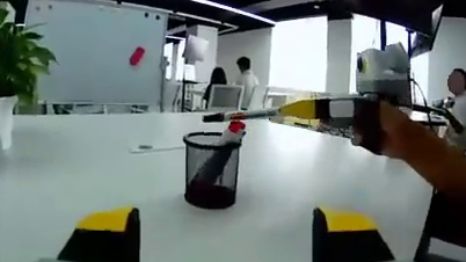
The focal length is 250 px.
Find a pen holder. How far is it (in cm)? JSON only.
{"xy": [212, 161], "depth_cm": 32.9}
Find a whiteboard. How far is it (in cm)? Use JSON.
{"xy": [92, 36], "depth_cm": 122.4}
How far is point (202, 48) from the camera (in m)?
3.976
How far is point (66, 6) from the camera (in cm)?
110.9
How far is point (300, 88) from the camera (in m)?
4.929
